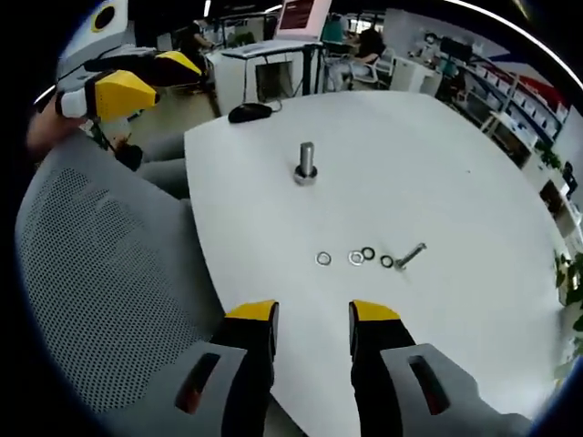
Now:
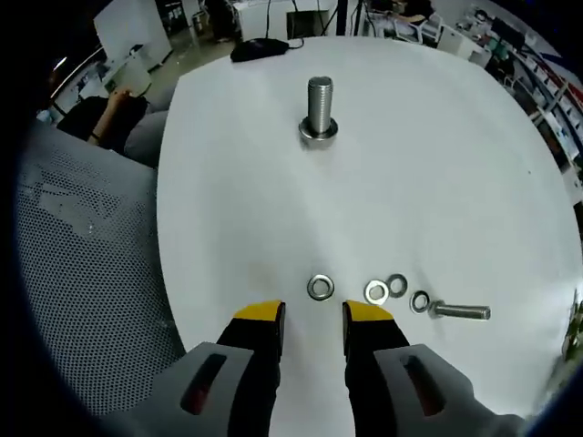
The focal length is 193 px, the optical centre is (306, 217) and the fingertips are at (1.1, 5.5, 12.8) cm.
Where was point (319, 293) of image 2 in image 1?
[322, 261]
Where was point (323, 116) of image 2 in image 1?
[309, 165]
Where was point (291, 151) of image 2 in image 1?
[289, 188]
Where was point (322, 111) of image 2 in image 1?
[308, 162]
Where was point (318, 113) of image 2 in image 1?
[306, 163]
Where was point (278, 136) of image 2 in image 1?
[279, 179]
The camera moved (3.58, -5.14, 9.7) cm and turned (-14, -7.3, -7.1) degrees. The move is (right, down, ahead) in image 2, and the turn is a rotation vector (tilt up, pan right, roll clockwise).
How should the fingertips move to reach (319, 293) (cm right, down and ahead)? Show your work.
In image 1: (322, 261)
Lens distortion: small
Corrected for the turn = (322, 261) rotated by (14, 7.3, 7.1) degrees = (344, 217)
Disparity in y = 217 - 293 = -76 px
Pixels from centre = 217 - 217 = 0 px
Depth = (focal length * move down - pixels from centre * move ahead) / disparity = (193 * (-5.14) - 0 * 9.7) / (-76) = (-992.02 - 0) / (-76) = -992.02 / (-76) = 13.1 cm
Right of the camera: about 1.0 cm
Down from the camera: about 5.4 cm
From the fingertips = (right, down, depth) - fingertips = (1.0, 5.4, 13.1) - (1.1, 5.5, 12.8) = (-0.1, -0.1, 0.3) cm
Would the fingertips close on that exact spot? yes
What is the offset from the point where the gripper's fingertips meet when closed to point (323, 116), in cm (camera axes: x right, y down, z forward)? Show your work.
In image 1: (309, 165)
Lens distortion: too large to triangulate
Depth by eye: about 14.4 cm
Right of the camera: about 1.5 cm
Down from the camera: about -8.4 cm
From the fingertips = (right, down, depth) - fingertips = (1.5, -8.4, 14.4) - (1.1, 5.5, 12.8) = (0.4, -13.9, 1.6) cm
Would the fingertips close on that exact spot? no
